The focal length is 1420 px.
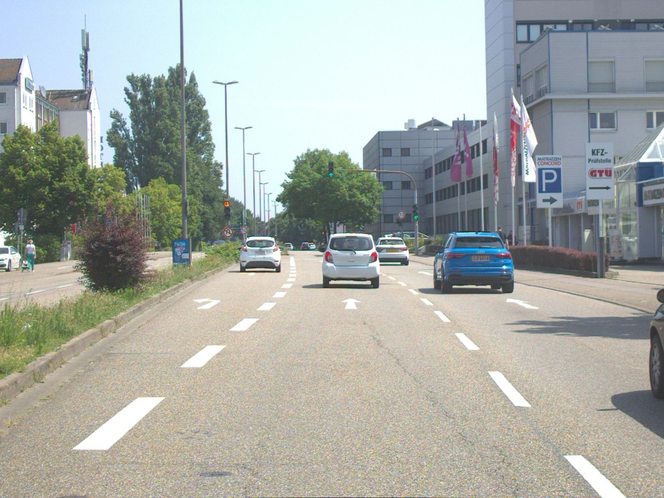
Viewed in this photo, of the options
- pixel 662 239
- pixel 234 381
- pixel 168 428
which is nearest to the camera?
pixel 168 428

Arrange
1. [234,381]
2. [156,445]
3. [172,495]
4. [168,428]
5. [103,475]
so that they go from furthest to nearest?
[234,381], [168,428], [156,445], [103,475], [172,495]

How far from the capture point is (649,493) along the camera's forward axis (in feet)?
28.2

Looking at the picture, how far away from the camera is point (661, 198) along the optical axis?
2556 inches

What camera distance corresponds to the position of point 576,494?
8.67 meters

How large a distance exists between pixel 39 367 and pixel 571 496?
7754mm

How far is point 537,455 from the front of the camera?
33.8 ft

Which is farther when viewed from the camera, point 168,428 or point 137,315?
point 137,315

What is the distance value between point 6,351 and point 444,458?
7224 mm

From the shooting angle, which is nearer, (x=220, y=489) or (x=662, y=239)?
(x=220, y=489)

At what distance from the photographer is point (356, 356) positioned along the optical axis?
18.5 metres

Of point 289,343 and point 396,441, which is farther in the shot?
point 289,343

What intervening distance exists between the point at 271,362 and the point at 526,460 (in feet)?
26.1

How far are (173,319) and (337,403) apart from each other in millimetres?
13084

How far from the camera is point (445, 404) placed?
1313 centimetres

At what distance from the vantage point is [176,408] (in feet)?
42.3

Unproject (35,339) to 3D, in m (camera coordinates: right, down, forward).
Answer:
(-3.51, 1.06, 16.89)

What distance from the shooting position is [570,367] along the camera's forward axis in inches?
670

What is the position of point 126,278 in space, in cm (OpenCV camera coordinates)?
(-410, 58, 2842)

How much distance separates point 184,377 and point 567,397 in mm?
4372

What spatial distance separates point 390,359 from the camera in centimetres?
1797

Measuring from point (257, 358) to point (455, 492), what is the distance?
31.4ft

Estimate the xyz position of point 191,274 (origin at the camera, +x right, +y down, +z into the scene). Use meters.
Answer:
(-4.18, 0.75, 42.32)
